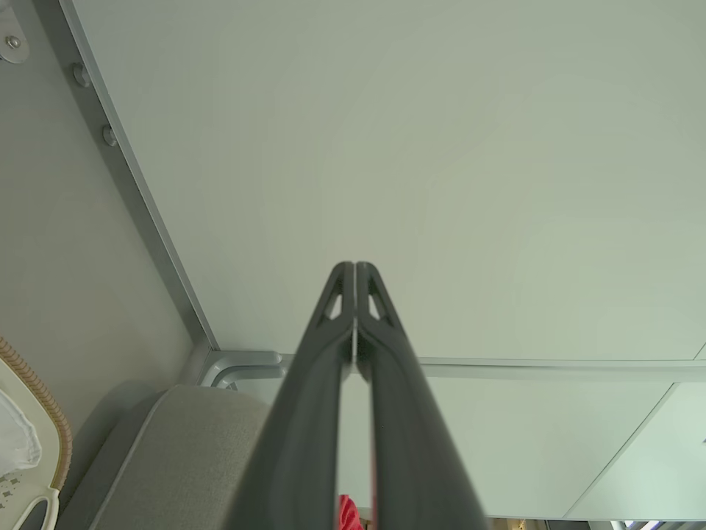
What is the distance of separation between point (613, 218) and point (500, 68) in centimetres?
32.7

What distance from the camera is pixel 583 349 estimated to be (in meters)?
0.806

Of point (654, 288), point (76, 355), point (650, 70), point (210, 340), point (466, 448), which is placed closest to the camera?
point (650, 70)

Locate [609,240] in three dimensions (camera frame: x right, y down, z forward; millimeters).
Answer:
(449, -43, 624)

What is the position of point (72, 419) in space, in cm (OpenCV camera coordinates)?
(-45.4, 25.2, 55.9)

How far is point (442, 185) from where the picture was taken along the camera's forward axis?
596 mm

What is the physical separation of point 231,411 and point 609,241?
28.85 inches

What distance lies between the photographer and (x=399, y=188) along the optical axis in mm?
607

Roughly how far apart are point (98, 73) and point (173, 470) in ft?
2.055

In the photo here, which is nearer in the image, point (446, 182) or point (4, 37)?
point (4, 37)

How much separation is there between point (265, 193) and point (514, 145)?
417 mm

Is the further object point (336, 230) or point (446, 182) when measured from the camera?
point (336, 230)

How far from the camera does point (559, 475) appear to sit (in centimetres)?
113.5

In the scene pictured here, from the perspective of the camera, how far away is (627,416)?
3.029 ft

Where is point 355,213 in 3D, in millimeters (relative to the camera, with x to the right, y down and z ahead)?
(7, -93, 644)

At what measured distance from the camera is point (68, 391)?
1.820 ft

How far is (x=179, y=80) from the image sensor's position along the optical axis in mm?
522

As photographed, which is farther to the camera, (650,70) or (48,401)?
(650,70)

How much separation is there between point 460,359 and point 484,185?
17.92 inches

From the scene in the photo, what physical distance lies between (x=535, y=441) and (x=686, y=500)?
683 mm

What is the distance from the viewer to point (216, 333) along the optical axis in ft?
2.878

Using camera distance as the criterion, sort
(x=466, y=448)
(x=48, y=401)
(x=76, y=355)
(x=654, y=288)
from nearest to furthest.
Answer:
1. (x=48, y=401)
2. (x=76, y=355)
3. (x=654, y=288)
4. (x=466, y=448)

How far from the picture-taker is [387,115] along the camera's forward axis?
533 mm
